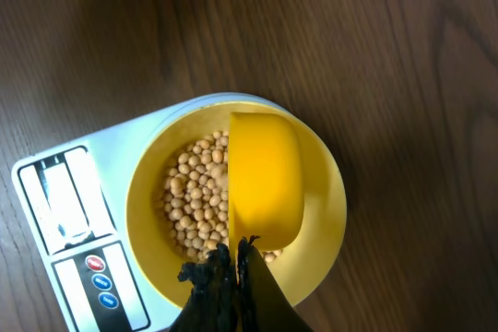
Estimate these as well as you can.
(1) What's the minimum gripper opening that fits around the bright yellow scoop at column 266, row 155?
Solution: approx. 1.1 inches
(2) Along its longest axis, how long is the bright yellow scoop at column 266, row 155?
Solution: approx. 2.2 inches
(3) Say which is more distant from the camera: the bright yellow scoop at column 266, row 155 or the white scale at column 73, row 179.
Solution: the white scale
